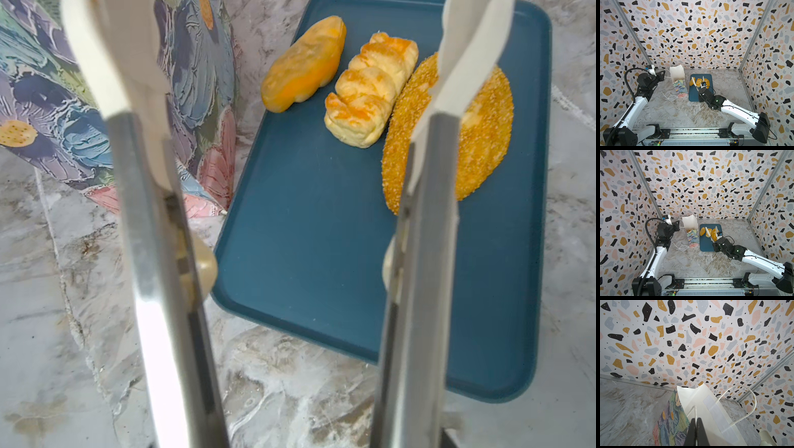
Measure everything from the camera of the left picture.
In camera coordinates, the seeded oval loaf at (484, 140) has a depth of 27 cm.
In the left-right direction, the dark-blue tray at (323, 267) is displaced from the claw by 2 cm to the right.
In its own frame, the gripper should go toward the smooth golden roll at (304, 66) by 1 cm to the right and 4 cm up.
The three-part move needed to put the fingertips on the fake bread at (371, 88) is 7 cm to the right, 3 cm up and 26 cm forward.
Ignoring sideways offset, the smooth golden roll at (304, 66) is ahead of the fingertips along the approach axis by 30 cm.
